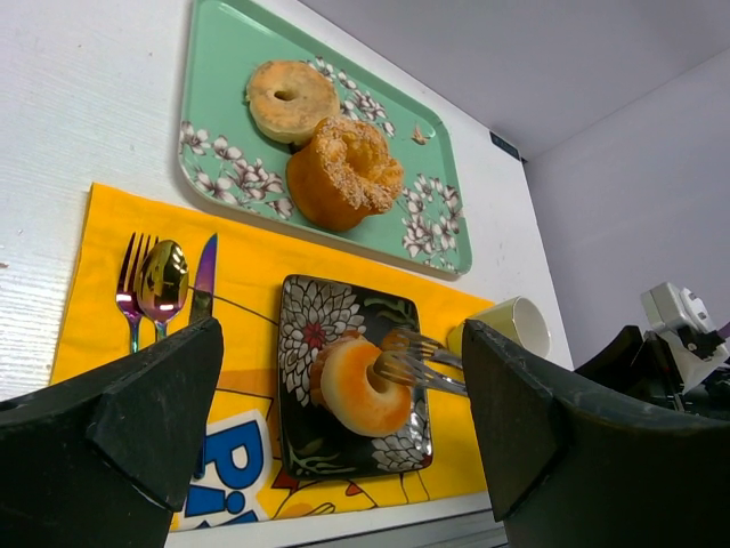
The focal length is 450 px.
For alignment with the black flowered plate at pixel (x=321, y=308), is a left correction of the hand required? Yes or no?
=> Yes.
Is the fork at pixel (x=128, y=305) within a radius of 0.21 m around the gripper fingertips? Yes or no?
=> No.
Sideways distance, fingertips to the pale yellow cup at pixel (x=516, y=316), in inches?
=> I'd say 7.8 in to the right.
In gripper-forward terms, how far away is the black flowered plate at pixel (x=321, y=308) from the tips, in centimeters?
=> 19.1 cm.
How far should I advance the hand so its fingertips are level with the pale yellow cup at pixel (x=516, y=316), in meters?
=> The pale yellow cup at pixel (x=516, y=316): 0.230 m.
